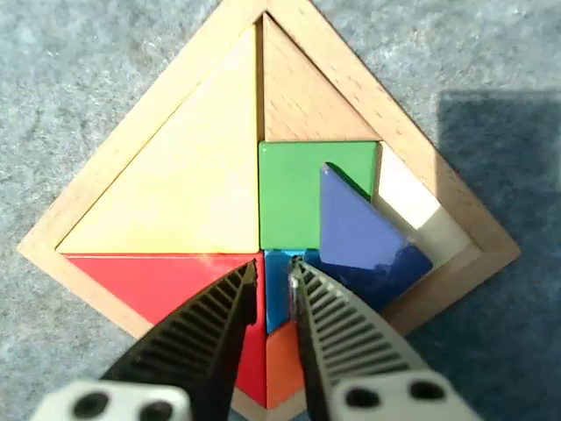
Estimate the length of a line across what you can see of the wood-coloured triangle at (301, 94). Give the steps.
True size ≈ 2.2 cm
Edge pixels: (265, 127), (322, 75)
Apparent size = √((322 − 265)² + (127 − 75)²) = 77 px
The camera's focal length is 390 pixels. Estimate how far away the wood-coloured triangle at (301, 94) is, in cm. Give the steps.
Depth = focal length × true size / apparent size = 390 × 2.2 / 77 = 11.1 cm
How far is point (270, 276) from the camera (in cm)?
13.5
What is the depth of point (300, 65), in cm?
11.1
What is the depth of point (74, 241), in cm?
13.2
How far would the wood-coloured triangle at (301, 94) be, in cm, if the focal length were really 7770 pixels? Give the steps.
Depth = focal length × true size / apparent size = 7770 × 2.2 / 77 = 222.0 cm
